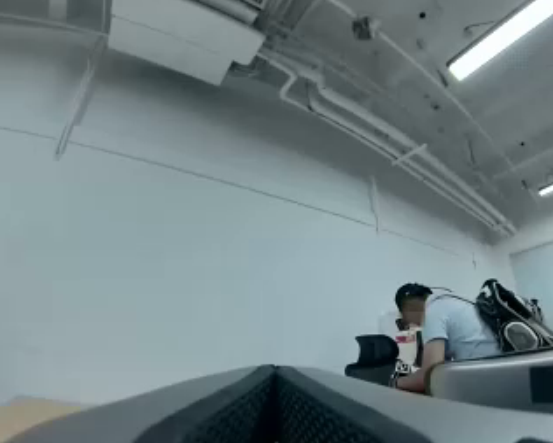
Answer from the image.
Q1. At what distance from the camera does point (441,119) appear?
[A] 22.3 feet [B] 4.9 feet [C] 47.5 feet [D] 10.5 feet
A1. [D] 10.5 feet

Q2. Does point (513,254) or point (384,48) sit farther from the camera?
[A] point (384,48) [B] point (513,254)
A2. [B] point (513,254)

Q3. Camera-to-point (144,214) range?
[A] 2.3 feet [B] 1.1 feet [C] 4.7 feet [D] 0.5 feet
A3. [C] 4.7 feet

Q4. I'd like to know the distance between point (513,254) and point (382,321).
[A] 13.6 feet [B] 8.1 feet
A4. [A] 13.6 feet

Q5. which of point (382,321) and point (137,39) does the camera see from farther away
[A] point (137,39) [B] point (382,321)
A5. [B] point (382,321)

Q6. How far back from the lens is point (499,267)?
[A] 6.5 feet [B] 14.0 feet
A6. [B] 14.0 feet

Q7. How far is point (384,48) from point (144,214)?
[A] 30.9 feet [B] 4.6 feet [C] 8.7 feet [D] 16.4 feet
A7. [C] 8.7 feet

